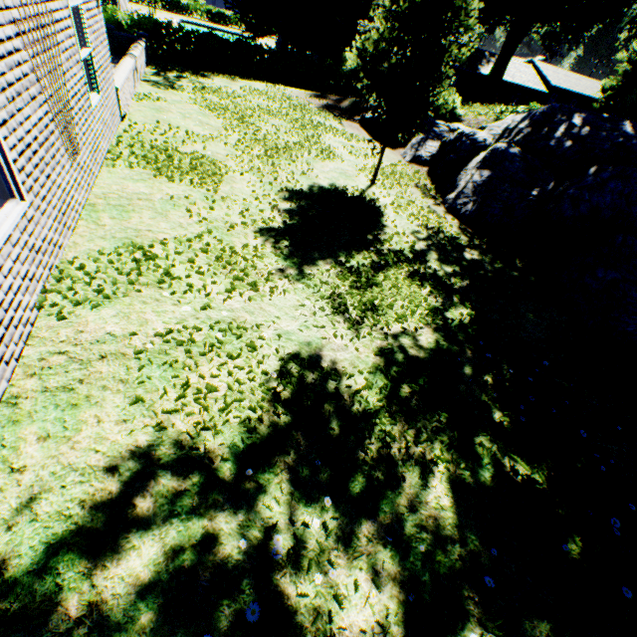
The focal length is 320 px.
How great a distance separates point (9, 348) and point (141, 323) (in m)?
1.18

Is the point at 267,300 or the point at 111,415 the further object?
the point at 267,300

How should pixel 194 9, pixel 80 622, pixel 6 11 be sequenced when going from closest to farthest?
pixel 80 622 → pixel 6 11 → pixel 194 9

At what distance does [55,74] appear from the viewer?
4547 mm

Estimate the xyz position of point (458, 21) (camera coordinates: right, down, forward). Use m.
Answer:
(3.17, -6.73, 7.22)

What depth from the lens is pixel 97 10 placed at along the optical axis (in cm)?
699

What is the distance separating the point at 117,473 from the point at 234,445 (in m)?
0.96

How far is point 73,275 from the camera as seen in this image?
412 centimetres

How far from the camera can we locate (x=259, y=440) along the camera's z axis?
3.25 m

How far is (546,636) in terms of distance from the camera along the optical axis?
2697 millimetres

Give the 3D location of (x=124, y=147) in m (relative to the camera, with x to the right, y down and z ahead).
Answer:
(-4.56, -4.02, 7.50)

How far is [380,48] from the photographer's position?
24.1 feet

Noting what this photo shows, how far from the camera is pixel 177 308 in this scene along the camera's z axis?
407cm

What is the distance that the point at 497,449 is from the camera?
391 centimetres

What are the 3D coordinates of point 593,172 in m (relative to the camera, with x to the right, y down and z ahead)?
(7.03, -3.73, 8.14)

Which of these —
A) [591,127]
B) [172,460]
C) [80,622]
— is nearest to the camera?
[80,622]

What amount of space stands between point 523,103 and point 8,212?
60285 millimetres

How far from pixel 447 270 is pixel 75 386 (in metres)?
6.69

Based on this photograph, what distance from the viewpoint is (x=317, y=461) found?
3258mm

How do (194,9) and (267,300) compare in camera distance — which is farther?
(194,9)

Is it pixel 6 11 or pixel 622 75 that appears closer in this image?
pixel 6 11

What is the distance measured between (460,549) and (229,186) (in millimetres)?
7841

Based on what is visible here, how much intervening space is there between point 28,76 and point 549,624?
25.9 feet
